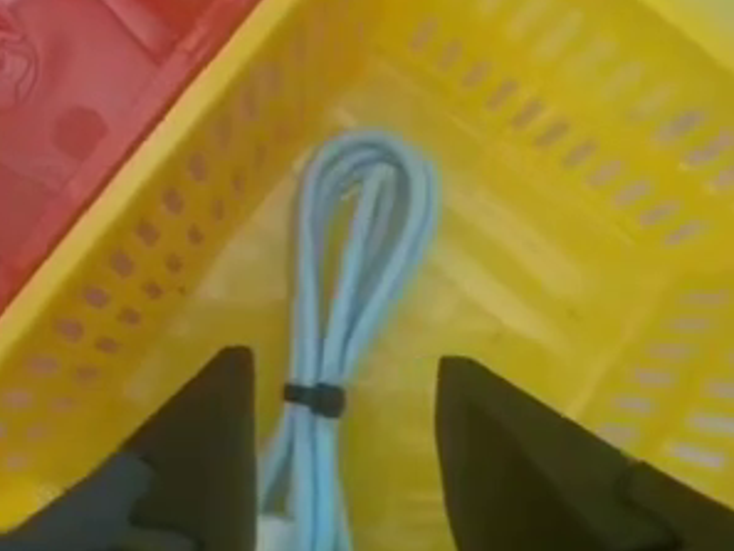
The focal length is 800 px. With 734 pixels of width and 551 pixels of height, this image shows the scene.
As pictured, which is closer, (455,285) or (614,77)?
(614,77)

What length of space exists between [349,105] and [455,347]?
6.1 centimetres

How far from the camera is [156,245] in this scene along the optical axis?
145mm

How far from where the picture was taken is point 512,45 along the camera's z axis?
168 mm

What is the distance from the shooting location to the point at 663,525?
0.069 metres

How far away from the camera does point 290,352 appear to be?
166mm

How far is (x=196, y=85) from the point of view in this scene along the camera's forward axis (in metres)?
0.128

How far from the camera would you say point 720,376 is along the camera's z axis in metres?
0.164

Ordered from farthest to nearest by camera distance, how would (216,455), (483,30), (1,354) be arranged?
(483,30), (1,354), (216,455)

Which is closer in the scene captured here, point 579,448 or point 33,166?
point 579,448

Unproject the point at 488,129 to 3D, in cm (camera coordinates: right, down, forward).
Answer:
(2.8, -3.4, 19.1)

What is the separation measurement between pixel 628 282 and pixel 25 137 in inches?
5.60

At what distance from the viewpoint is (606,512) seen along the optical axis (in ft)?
0.231

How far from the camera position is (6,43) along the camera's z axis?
175 mm

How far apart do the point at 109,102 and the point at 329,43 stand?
54 mm

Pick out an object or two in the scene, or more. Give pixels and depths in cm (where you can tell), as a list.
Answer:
- slatted yellow basket [656,196]: 18.0 cm
- pale coiled cable [334,319]

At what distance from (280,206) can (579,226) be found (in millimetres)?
70

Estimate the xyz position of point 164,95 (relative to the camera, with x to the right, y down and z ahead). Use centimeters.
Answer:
(-3.3, -2.9, 12.8)
